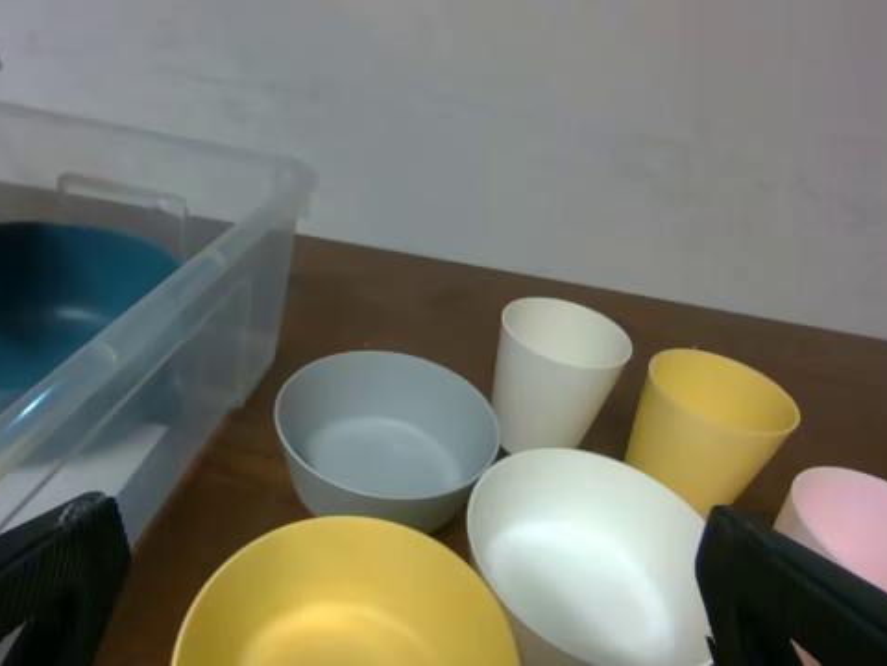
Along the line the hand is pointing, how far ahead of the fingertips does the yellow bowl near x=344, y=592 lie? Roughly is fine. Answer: 12 centimetres
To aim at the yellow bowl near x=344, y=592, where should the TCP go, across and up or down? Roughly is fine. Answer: left: 3 centimetres, down: 14 centimetres
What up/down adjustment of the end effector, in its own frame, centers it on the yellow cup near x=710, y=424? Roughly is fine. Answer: down: 9 centimetres
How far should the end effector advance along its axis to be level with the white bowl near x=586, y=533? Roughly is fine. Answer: 17 centimetres
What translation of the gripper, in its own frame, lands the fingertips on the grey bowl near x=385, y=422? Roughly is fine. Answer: left: 1 centimetre, down: 14 centimetres, forward: 25 centimetres
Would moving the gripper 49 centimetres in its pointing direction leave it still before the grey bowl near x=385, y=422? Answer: no
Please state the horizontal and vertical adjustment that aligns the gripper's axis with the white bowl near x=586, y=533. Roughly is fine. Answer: right: 10 centimetres, down: 16 centimetres
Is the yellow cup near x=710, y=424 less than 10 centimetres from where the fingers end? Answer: no
